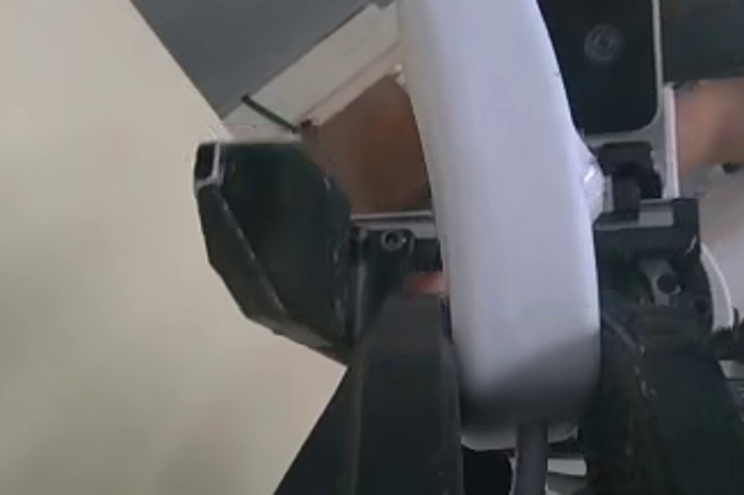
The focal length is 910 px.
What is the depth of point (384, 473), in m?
0.067
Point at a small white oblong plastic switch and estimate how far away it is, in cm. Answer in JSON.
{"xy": [507, 165], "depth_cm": 8.7}
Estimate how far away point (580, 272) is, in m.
0.087
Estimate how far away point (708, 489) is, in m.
0.064
